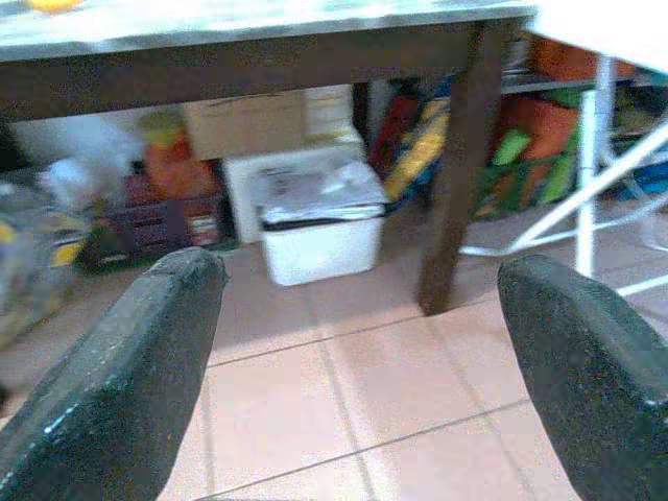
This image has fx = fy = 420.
point (449,332) camera range: 39 in
point (524,242) depth: 38 in
measured depth of point (574,254): 47 in
depth of point (421,326): 39 in
camera depth of point (542,401): 3 in
lens-to-point (391,41) distance: 22 in
